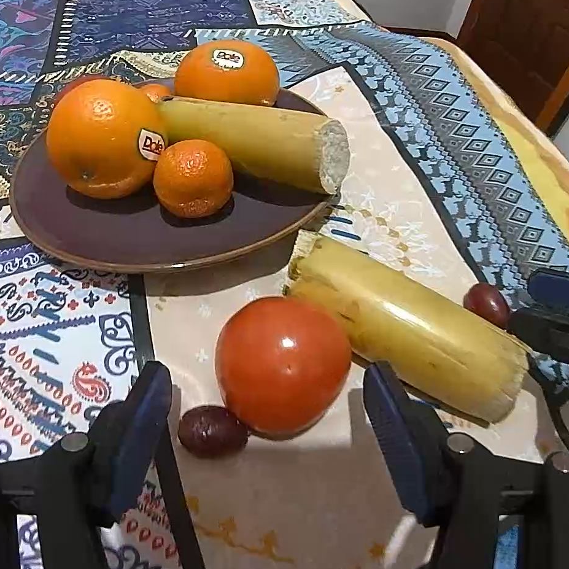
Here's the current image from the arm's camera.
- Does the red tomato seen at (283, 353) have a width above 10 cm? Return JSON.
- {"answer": false}
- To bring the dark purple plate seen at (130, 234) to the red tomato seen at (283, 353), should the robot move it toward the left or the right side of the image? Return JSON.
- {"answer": "right"}
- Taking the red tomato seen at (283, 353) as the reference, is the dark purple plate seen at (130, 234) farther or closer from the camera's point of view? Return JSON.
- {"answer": "farther"}
